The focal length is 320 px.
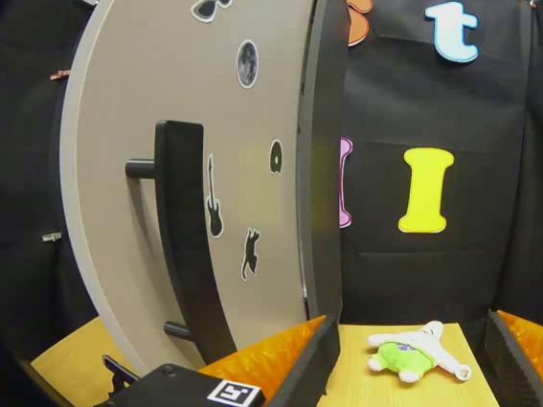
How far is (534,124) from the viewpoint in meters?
0.295

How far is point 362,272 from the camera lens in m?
0.413

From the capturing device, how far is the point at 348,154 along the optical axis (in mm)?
386

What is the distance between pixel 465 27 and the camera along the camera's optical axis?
0.314 m

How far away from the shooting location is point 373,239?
401mm

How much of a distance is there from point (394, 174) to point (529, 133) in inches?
8.46

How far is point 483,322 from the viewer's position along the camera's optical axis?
1.265 ft

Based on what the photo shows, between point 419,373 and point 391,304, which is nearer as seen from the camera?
point 419,373

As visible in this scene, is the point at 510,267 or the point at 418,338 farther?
the point at 510,267

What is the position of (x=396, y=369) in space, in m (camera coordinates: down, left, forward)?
(0.184, -0.099, 0.242)

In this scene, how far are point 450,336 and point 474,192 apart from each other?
0.227 meters

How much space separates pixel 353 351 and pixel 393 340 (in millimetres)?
60

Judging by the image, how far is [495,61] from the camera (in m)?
0.312

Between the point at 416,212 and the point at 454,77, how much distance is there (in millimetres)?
224

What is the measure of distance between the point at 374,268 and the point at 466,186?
0.186 meters

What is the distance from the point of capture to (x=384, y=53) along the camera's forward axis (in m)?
0.353

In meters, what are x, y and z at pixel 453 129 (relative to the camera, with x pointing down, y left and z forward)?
(-0.113, -0.237, 0.347)

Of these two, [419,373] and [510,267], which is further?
[510,267]

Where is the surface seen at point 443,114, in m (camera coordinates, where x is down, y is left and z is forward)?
(-0.137, -0.222, 0.347)

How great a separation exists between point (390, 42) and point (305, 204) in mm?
320

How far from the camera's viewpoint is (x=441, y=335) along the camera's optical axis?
28.1cm
